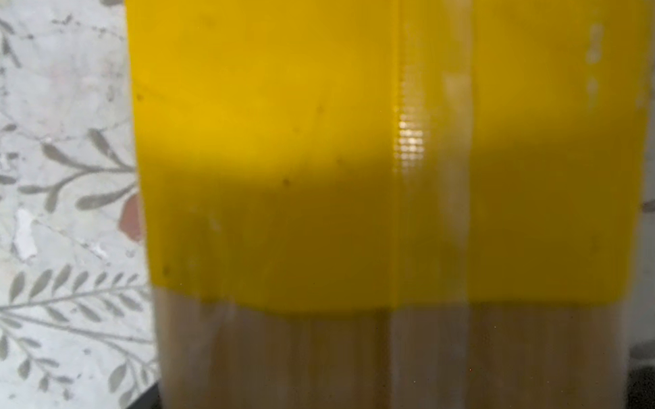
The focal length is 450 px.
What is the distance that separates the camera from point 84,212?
108 mm

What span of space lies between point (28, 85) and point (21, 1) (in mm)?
15

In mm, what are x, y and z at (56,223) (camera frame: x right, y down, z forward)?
(-55, 2, 110)

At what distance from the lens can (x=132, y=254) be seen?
0.11 meters

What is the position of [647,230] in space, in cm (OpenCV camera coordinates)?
(6.3, 0.5, 8.1)

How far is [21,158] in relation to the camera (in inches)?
4.23

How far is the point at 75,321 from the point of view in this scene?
11.6cm

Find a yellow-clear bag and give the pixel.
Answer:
[385, 19]

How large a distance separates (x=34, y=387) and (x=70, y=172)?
0.162 feet

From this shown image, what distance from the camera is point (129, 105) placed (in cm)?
9.9

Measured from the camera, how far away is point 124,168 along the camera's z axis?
10.3 cm

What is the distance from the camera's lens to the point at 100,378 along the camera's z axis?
119 mm

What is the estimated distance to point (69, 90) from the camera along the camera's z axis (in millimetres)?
100

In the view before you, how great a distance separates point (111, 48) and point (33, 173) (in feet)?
0.10
